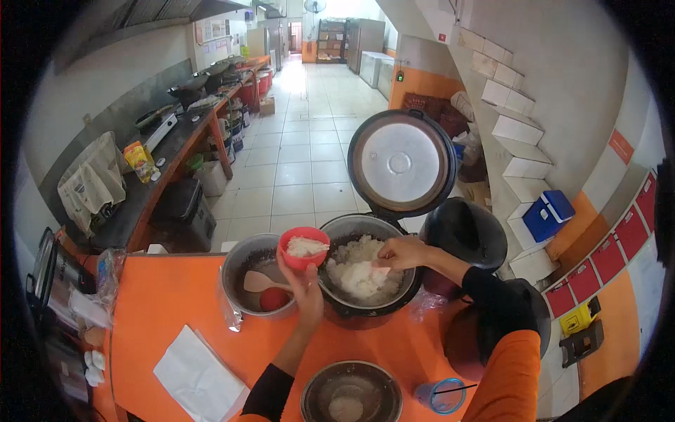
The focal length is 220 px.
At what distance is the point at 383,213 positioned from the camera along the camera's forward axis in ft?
1.787

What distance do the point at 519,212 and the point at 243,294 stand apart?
6.952 feet

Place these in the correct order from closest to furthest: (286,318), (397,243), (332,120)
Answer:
(397,243), (286,318), (332,120)

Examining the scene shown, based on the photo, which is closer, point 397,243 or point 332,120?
point 397,243

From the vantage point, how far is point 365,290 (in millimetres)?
409

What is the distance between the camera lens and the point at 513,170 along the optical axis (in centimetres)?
141.1

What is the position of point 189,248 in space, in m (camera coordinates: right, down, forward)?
(-1.289, 0.307, 1.464)

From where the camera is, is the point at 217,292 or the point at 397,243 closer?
the point at 397,243

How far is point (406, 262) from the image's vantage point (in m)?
0.395

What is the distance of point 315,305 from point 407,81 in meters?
3.680

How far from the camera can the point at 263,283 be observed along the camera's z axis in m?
0.597

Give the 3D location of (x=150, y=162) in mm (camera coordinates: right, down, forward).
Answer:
(-1185, -309, 908)

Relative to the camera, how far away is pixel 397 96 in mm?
3312

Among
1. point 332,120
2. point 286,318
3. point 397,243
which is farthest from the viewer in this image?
point 332,120

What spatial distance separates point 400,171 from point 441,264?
0.816ft

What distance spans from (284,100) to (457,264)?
14.827 feet

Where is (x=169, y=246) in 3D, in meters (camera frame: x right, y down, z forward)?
(-1.503, 0.296, 1.412)

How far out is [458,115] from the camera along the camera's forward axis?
271.2 cm

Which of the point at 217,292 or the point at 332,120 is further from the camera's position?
the point at 332,120

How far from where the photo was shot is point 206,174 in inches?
71.88

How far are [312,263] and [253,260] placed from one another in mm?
394

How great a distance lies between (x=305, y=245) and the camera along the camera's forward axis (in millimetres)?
384

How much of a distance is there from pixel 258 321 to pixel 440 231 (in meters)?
0.542
